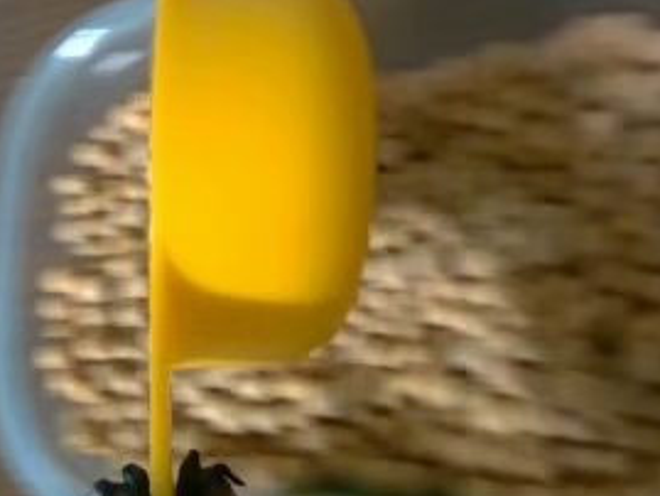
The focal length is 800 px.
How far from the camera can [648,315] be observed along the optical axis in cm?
15.2

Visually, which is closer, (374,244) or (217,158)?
(217,158)

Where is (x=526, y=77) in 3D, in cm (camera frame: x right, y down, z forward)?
(3.7, -3.3, 16.9)

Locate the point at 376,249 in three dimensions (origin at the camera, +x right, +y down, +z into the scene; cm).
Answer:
(0.9, 0.0, 17.5)

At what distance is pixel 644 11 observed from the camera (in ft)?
0.53

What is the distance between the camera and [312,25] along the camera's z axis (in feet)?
0.34

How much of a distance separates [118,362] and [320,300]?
0.09 metres

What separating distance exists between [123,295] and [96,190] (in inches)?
1.05

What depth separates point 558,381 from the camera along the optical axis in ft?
0.51

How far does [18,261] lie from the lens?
0.572ft

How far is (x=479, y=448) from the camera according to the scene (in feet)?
0.51

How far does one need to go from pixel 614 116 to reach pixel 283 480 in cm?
9.4

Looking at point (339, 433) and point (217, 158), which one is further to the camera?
point (339, 433)

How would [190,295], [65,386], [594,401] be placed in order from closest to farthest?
[190,295]
[594,401]
[65,386]

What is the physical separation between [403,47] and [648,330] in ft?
0.24

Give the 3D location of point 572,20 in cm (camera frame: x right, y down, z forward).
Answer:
(4.4, -4.3, 16.5)

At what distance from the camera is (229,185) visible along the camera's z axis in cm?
9.5

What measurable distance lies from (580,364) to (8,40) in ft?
0.76

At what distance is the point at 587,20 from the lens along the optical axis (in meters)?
0.16

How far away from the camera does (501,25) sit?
0.17 m

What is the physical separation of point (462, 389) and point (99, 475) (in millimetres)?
76

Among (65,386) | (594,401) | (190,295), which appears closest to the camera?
(190,295)

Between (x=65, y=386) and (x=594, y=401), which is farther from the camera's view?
(x=65, y=386)
